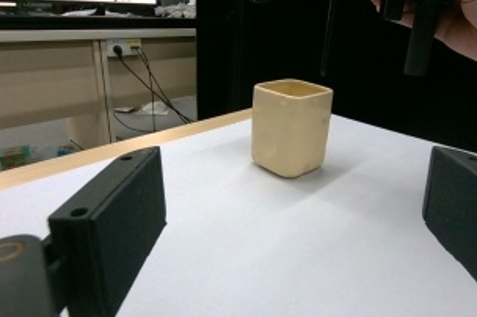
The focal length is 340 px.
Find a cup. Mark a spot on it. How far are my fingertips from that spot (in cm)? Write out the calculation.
Where the fingertips would meet: pixel (299, 160), depth ≈ 11.2 cm
Cup: pixel (291, 127), depth ≈ 40.6 cm
Ahead = object depth − fingertip depth = 40.6 − 11.2 = 29.4 cm
Right of the fingertips ≈ 1.8 cm
Down from the fingertips ≈ -2.1 cm
Straight-line distance = √(ahead² + right² + down²) = √(29.4² + 1.8² + (-2.1)²) = 29.5 cm
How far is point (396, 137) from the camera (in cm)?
61.7
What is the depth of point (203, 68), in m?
1.514
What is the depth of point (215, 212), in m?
0.359
